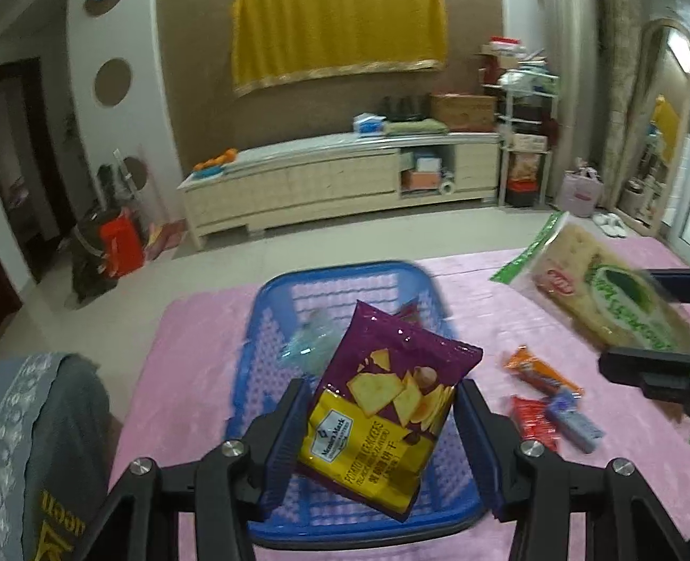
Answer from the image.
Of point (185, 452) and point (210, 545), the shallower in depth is point (210, 545).
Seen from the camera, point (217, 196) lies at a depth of 1.51 meters.
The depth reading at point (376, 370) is 0.11 meters.
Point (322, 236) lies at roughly 1.54 meters from the camera.
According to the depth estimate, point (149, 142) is 1.52 meters from the camera.
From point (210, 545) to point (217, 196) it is 1.65 meters.
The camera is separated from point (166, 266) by 1.59 meters.
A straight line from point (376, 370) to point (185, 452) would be 0.33 meters long.
